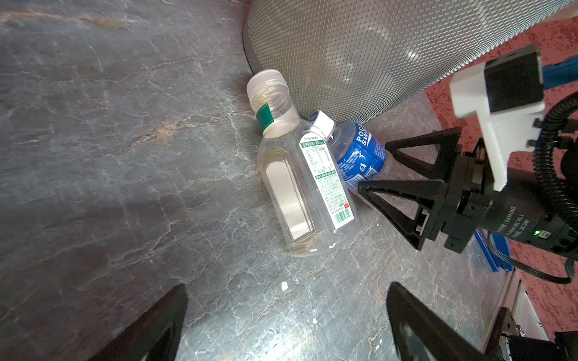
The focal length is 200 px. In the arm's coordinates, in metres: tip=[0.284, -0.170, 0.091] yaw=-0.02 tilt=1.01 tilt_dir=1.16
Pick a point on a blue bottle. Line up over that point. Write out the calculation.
Blue bottle: at (358, 151)
Going straight down, the gripper lands at: (228, 290)
Error right in the image: about 0.104 m
Error up in the image: about 0.120 m
Image right, in the arm's axes = (cos(yaw), sin(yaw)) = (cos(-0.02), sin(-0.02)) = (1.000, -0.020)
Image up, in the arm's axes = (-sin(yaw), cos(yaw)) = (0.020, 1.000)
Move = error right * image right + error up * image up = 0.104 * (1.000, -0.020) + 0.120 * (0.020, 1.000) = (0.106, 0.118) m
Goal = tip + move = (0.284, -0.170) + (0.106, 0.118) = (0.390, -0.052) m
Distance to move = sqrt(0.106^2 + 0.118^2) = 0.159 m
Lined up to begin with (within 0.02 m)? 0.159 >= 0.02, so no
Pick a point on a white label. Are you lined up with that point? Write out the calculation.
White label: at (314, 147)
Going straight down, the gripper lands at: (228, 290)
Error right in the image: about 0.042 m
Error up in the image: about 0.103 m
Image right, in the arm's axes = (cos(yaw), sin(yaw)) = (cos(-0.02), sin(-0.02)) = (1.000, -0.020)
Image up, in the arm's axes = (-sin(yaw), cos(yaw)) = (0.020, 1.000)
Move = error right * image right + error up * image up = 0.042 * (1.000, -0.020) + 0.103 * (0.020, 1.000) = (0.044, 0.102) m
Goal = tip + move = (0.284, -0.170) + (0.044, 0.102) = (0.328, -0.068) m
Distance to move = sqrt(0.044^2 + 0.102^2) = 0.111 m
Lined up (within 0.02 m)? 0.111 >= 0.02, so no
